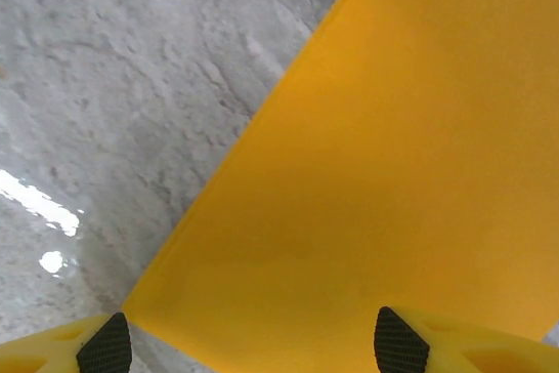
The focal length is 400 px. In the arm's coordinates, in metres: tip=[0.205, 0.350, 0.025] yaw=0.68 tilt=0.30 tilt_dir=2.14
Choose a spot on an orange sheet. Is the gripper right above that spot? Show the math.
Orange sheet: at (400, 174)
Where the gripper would land: (250, 307)
Gap right in the picture ≈ 0.039 m
Gap up in the picture ≈ 0.034 m
Picture right, in the arm's axes = (cos(yaw), sin(yaw)) = (cos(0.68), sin(0.68)) = (0.778, 0.629)
Picture up, in the arm's axes = (-sin(yaw), cos(yaw)) = (-0.629, 0.778)
Move = gap right * picture right + gap up * picture up = 0.039 * (0.778, 0.629) + 0.034 * (-0.629, 0.778) = (0.009, 0.051) m
Goal = tip + move = (0.205, 0.350) + (0.009, 0.051) = (0.214, 0.401) m
Distance to move = sqrt(0.009^2 + 0.051^2) = 0.052 m
Lined up (within 0.02 m)? 0.052 >= 0.02, so no
